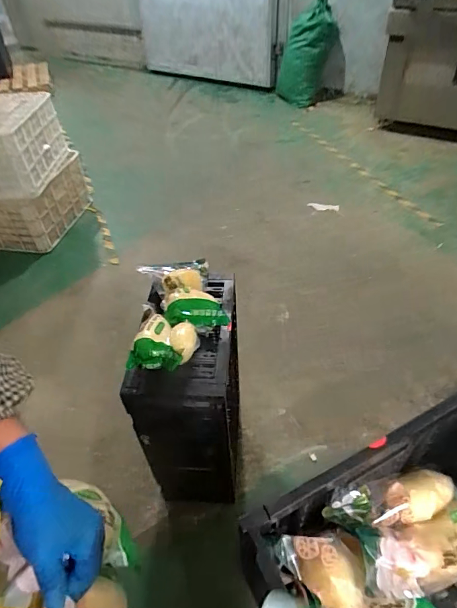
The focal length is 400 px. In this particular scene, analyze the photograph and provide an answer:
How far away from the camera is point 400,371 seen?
154.5cm

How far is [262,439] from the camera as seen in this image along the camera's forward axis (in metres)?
1.378

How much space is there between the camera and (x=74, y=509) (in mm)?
385

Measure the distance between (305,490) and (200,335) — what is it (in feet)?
1.699

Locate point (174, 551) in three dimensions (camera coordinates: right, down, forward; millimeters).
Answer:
(-155, 710, 1144)

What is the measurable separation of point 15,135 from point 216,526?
2.388m

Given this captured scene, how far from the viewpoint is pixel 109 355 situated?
6.228ft

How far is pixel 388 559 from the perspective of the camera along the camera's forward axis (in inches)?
19.05

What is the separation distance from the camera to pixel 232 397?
4.794ft

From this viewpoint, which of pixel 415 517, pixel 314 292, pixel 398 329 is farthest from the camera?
pixel 314 292

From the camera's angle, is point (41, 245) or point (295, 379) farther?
point (41, 245)

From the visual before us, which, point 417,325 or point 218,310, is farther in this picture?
point 417,325

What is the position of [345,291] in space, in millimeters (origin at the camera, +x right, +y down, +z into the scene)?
(582, -62, 1978)

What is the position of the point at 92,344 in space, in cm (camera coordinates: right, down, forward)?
(-66.2, 19.8, 194.1)

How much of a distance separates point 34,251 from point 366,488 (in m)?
2.585

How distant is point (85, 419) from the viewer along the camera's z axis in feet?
4.880

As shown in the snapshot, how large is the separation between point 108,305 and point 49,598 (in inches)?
70.66

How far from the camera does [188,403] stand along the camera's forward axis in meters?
0.861

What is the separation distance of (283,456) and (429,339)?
0.788m

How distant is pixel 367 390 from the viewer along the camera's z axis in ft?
5.044

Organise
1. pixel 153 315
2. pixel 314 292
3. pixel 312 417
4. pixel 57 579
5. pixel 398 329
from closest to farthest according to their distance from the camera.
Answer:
1. pixel 57 579
2. pixel 153 315
3. pixel 312 417
4. pixel 398 329
5. pixel 314 292

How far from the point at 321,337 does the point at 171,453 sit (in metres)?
0.891

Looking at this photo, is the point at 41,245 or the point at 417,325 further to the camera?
the point at 41,245
